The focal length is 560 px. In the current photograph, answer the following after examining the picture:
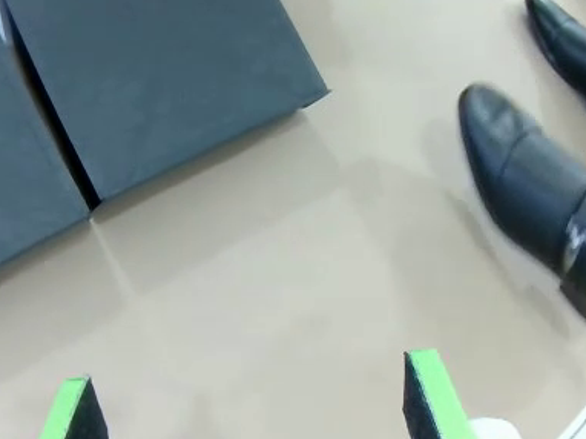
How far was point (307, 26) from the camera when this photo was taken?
56.9 centimetres

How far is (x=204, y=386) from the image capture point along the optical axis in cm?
41.9

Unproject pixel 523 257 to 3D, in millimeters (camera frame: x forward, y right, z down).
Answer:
(548, 242, 39)

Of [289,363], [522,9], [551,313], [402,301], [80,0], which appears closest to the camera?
[80,0]

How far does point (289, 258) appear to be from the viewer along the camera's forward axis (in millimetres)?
476

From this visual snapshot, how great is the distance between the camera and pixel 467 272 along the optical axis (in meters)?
0.522

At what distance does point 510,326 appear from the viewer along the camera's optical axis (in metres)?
0.516

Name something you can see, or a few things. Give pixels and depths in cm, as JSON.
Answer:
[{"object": "stand", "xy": [152, 28], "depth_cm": 41.3}]

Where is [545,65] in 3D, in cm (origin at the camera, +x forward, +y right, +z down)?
(66.4, 33.5, -20.0)

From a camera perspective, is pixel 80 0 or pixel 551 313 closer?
pixel 80 0

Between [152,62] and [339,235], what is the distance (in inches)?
8.66

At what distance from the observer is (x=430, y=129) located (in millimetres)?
567

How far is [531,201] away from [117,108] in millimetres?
360

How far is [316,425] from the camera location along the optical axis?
0.433 meters

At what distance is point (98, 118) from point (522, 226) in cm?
37.6

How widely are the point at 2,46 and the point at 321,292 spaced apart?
0.326m

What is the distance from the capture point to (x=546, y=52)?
66.6 centimetres

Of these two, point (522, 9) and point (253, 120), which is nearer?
point (253, 120)
